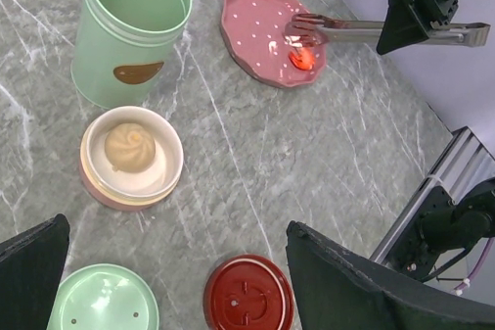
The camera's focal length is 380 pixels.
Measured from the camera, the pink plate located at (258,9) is 632 mm away.
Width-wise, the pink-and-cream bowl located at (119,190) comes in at 117 mm.
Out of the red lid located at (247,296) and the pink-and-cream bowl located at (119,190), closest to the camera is the pink-and-cream bowl.
